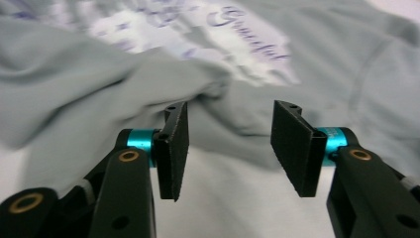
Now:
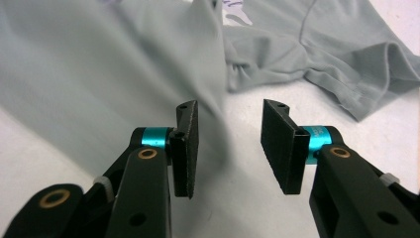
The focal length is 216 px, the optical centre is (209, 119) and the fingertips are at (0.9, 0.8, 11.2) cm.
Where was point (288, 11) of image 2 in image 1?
[340, 69]
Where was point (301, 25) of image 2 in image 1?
[353, 88]
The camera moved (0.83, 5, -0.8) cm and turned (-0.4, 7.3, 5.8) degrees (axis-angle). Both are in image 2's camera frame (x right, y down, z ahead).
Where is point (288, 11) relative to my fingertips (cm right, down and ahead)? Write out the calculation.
In image 1: (340, 69)
Lens distortion: small
Without the rotation = (340, 69) rotated by (0.4, -7.3, -5.8) degrees = (300, 60)
Disparity in y = 60 - 11 = 49 px
Pixels from centre = 60 - 119 = -59 px
Depth = (focal length * move down - pixels from centre * move ahead) / disparity = (216 * 5 - (-59) * (-0.8)) / 49 = (1080 - 47.2) / 49 = 1032.8 / 49 = 21.1 cm
Right of the camera ~ 7.8 cm
Down from the camera ~ -10.7 cm
From the fingertips = (right, down, depth) - fingertips = (7.8, -10.7, 21.1) - (0.9, 0.8, 11.2) = (6.9, -11.5, 9.9) cm
Would closing now pinch that exact spot? no
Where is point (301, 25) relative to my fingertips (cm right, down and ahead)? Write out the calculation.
In image 1: (353, 88)
Lens distortion: small
Without the rotation = (353, 88) rotated by (0.4, -7.3, -5.8) degrees = (313, 77)
Disparity in y = 77 - 25 = 52 px
Pixels from centre = 77 - 119 = -42 px
Depth = (focal length * move down - pixels from centre * move ahead) / disparity = (216 * 5 - (-42) * (-0.8)) / 52 = (1080 - 33.6) / 52 = 1046.4 / 52 = 20.1 cm
Right of the camera = (x - centre x) * depth / focal length = (301 - 209) * 20.1 / 216 = 8.6 cm
Down from the camera = (y - centre y) * depth / focal length = (25 - 119) * 20.1 / 216 = -8.7 cm
From the fingertips = (right, down, depth) - fingertips = (8.6, -8.7, 20.1) - (0.9, 0.8, 11.2) = (7.7, -9.5, 8.9) cm
Would closing now pinch that exact spot? no
